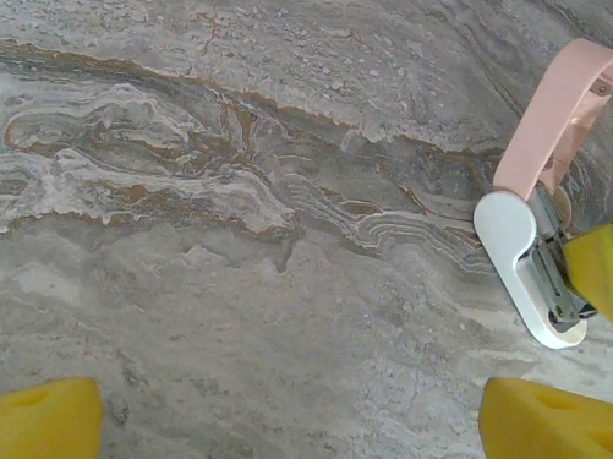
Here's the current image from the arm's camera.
**Question:** I'd like the distance from the camera to pixel (223, 427). Round it.
**Answer:** 13 cm

**Question:** Can you tell how far the stapler seen at (523, 253) is from the camera? Round it.
**Answer:** 18 cm

**Question:** Between the stapler seen at (523, 253) and the marbled table seen at (193, 299), what's the distance? Round it.
**Answer:** 12 cm

**Question:** I need the actual distance from pixel (223, 427) to pixel (595, 102), not the on-screen one. Round it.
**Answer:** 16 cm

**Question:** what depth is the marbled table seen at (193, 299) at
Round it.
**Answer:** 14 cm

**Question:** What's the depth to pixel (557, 282)? Round it.
**Answer:** 18 cm

**Question:** Along the viewing direction, how far away is pixel (559, 354)? Round it.
**Answer:** 20 cm

**Question:** For pixel (595, 102) and pixel (202, 304), which is farther from the camera?
**Answer:** pixel (595, 102)

